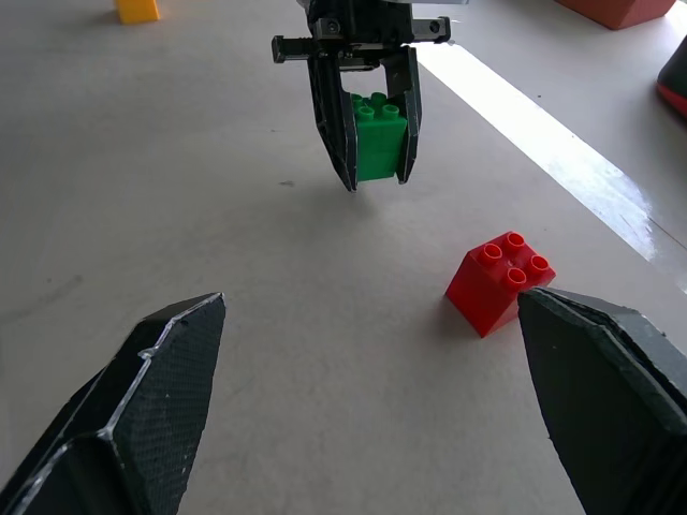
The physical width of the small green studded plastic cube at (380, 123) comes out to 2.6 centimetres.
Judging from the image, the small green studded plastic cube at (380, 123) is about 4.7 centimetres long.
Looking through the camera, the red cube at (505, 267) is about 18.8 centimetres away.
